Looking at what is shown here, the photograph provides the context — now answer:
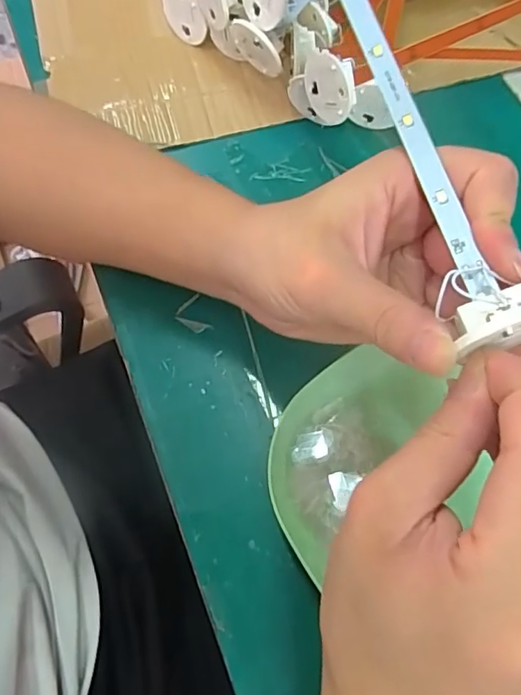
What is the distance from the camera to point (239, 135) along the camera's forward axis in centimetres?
34.5

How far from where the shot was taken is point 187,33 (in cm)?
37.0

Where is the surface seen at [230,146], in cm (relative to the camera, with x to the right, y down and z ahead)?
(-1.7, -13.1, 34.4)

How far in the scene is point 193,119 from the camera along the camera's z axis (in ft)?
1.17

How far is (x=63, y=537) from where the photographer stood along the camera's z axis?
408 millimetres

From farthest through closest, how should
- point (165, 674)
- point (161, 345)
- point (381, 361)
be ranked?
point (165, 674)
point (161, 345)
point (381, 361)

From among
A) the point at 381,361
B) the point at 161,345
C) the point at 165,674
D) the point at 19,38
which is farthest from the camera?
the point at 165,674

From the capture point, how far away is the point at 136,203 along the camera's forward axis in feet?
0.81

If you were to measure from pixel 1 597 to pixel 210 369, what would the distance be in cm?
18.5

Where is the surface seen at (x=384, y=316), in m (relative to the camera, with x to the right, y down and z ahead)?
(0.042, -0.011, 0.174)

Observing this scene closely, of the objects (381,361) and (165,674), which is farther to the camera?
(165,674)

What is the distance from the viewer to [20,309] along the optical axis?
1.648 ft

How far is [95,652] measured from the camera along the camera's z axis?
0.40 meters

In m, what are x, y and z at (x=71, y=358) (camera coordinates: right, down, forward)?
(-0.178, 0.008, 0.543)

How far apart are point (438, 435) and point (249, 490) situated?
13.3 centimetres

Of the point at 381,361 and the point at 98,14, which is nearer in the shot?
the point at 381,361

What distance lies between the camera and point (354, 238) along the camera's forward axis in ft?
0.63

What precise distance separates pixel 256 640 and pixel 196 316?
163 mm

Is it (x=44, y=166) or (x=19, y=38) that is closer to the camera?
(x=44, y=166)

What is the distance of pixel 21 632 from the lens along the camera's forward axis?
34.1 cm

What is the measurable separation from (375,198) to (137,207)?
0.11m

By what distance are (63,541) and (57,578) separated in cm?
2.4

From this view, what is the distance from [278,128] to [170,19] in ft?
0.37
